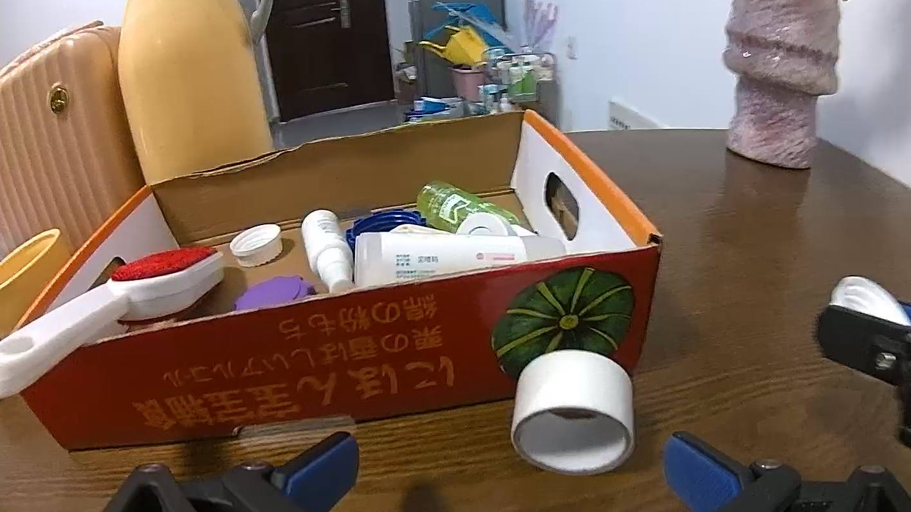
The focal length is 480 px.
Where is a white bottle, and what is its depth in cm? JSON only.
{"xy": [444, 259], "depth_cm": 17.5}
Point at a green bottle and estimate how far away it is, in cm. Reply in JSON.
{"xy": [451, 204], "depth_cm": 30.7}
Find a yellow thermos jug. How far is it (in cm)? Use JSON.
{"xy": [190, 56], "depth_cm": 29.6}
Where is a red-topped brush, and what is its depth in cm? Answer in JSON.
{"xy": [129, 291], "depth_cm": 18.4}
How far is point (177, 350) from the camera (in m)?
0.155
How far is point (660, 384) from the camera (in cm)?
21.6
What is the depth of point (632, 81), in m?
1.223
